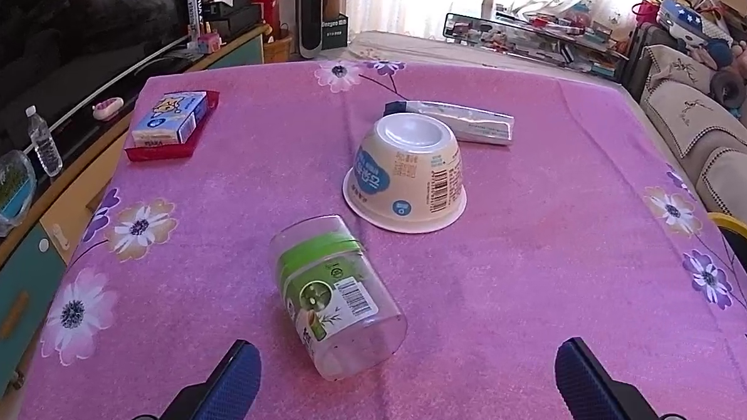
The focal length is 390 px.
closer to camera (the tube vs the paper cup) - The paper cup.
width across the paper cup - 80 mm.
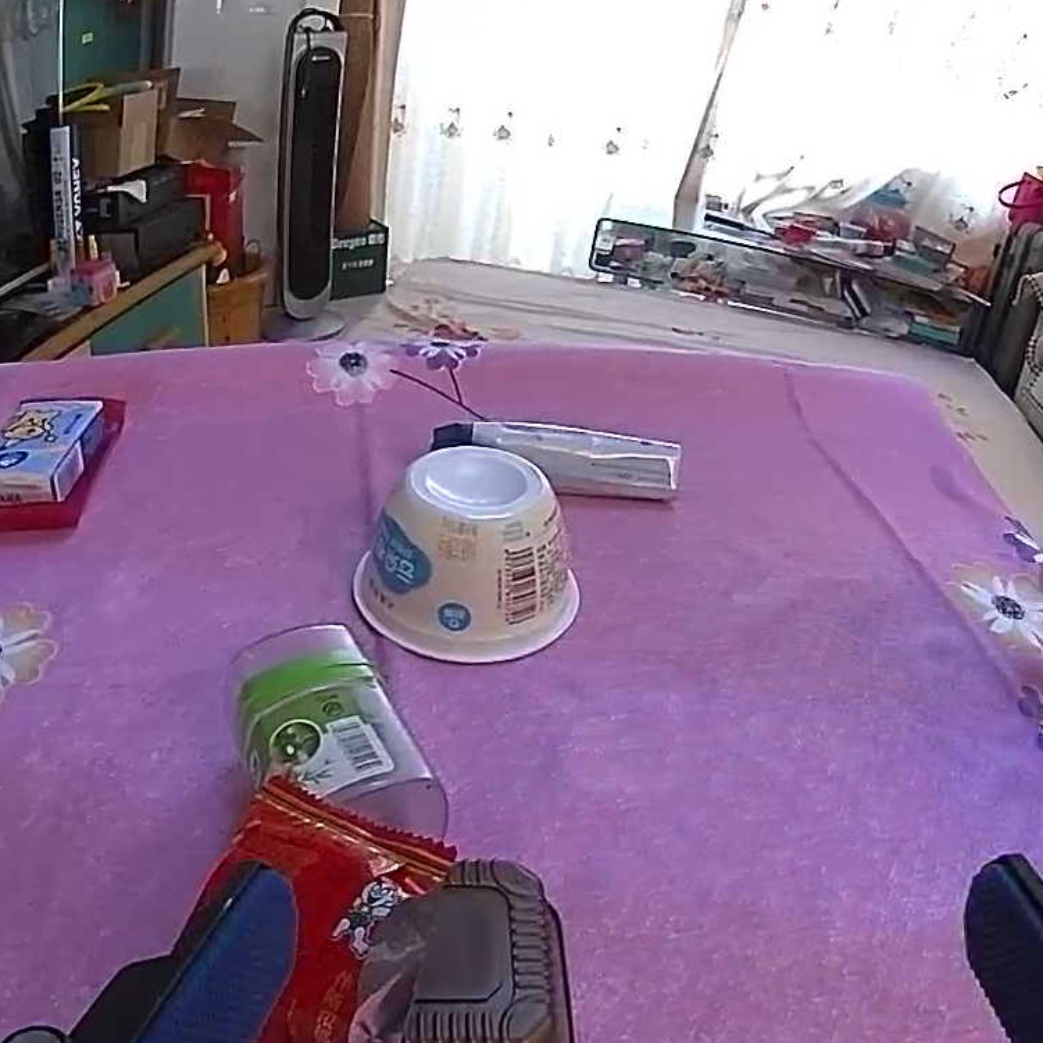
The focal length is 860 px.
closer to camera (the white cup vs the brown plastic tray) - The brown plastic tray.
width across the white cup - 77 mm.
